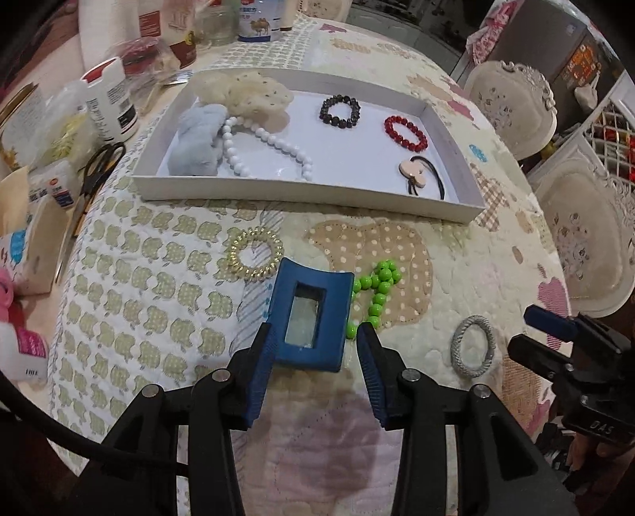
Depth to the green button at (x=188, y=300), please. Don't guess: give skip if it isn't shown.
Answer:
skip
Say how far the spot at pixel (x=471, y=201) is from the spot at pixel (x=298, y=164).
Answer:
19.2 cm
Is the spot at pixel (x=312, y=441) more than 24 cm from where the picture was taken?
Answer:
no
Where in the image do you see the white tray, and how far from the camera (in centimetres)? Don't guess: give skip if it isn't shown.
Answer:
(x=302, y=191), 17.8 cm
